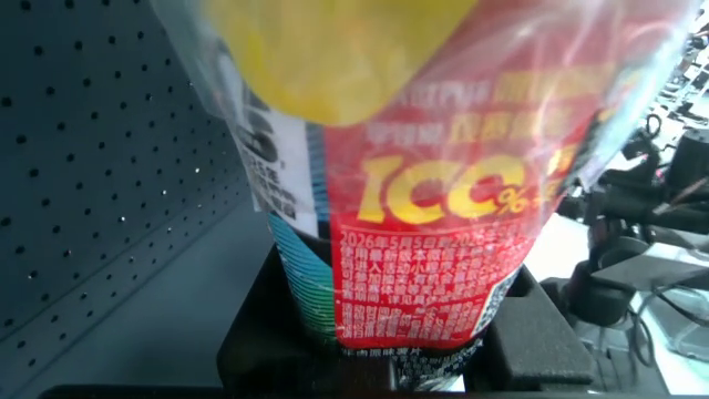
estimated depth of point [256, 255] ... 42 centimetres
